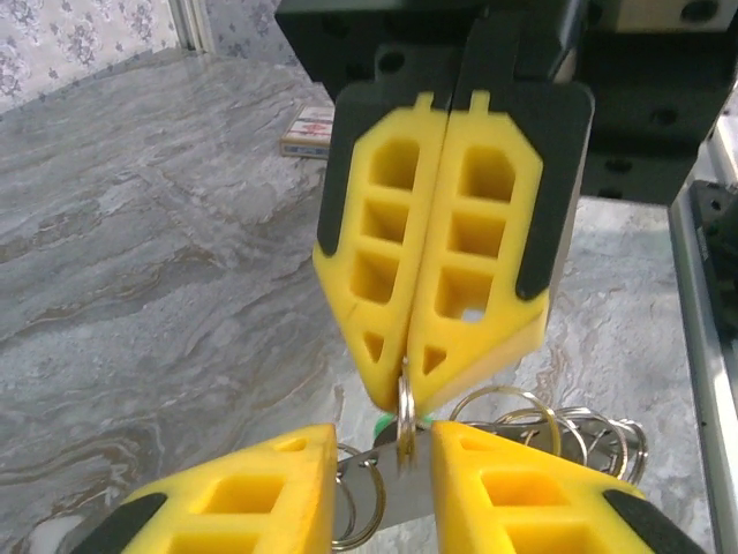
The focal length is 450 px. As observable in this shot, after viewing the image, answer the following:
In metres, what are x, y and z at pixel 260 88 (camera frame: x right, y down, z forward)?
(-0.150, -0.248, 0.589)

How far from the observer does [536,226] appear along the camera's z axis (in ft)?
0.271

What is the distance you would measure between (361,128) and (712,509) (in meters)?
0.260

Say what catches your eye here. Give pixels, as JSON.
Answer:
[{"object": "green tag", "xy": [381, 425]}]

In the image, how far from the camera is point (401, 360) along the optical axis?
0.309ft

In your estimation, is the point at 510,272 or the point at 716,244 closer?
the point at 510,272

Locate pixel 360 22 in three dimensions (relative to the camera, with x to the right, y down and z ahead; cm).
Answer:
(-0.3, -5.8, 10.2)

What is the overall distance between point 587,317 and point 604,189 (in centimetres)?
20.8

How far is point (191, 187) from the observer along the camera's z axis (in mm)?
420

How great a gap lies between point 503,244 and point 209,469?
2.51 inches

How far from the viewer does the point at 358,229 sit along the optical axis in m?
0.096

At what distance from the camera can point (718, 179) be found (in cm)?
45.3

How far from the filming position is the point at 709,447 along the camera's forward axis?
0.814 ft

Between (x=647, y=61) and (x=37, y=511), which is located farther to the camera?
(x=37, y=511)

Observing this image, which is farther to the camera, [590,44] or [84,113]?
[84,113]

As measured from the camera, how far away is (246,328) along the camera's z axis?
0.987ft

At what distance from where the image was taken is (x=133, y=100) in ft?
1.823

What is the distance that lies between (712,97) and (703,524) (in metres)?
0.219
